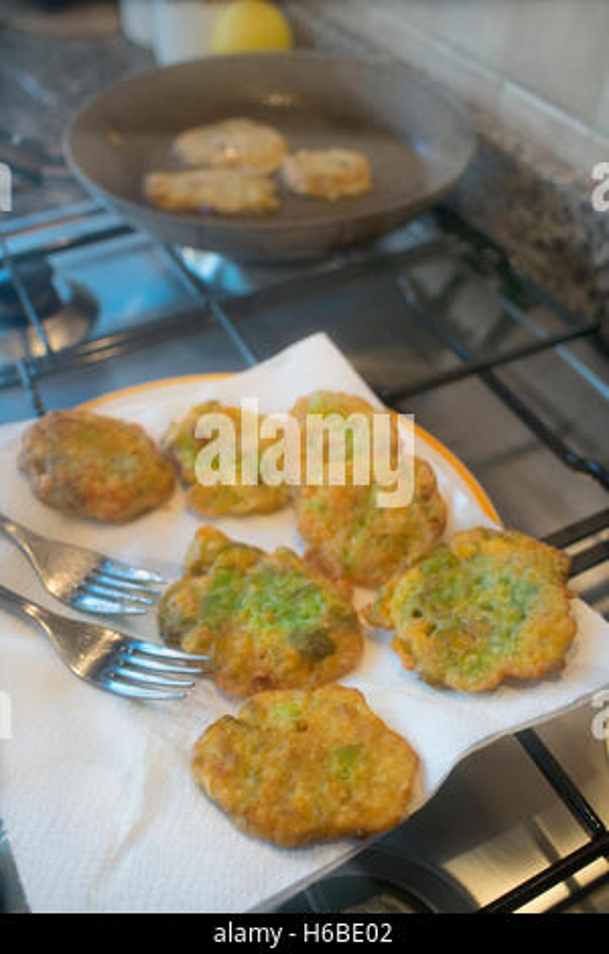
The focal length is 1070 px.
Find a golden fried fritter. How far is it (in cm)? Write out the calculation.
Pixel: (307, 768)
Edges: (193, 758), (415, 776)
Span in the image = √((415 − 193)² + (776 − 758)²) = 223 px
True span ≈ 7.7 cm
Distance = focal length × true span / span in the image = 1070 × 7.7 / 223 = 36.9 cm
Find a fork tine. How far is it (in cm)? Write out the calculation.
Pixel: (137, 691)
Edges: (96, 683), (183, 697)
Span in the image = √((183 − 96)² + (697 − 683)²) = 88 px
True span ≈ 3.2 cm
Distance = focal length × true span / span in the image = 1070 × 3.2 / 88 = 38.9 cm
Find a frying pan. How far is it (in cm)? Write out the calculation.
Pixel: (305, 120)
Edges: (65, 145), (471, 145)
Span in the image = 471 − 65 = 406 px
True span ≈ 25.2 cm
Distance = focal length × true span / span in the image = 1070 × 25.2 / 406 = 66.4 cm
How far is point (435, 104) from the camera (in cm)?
64.7
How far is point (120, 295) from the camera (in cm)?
60.9
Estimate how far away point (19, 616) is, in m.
0.408
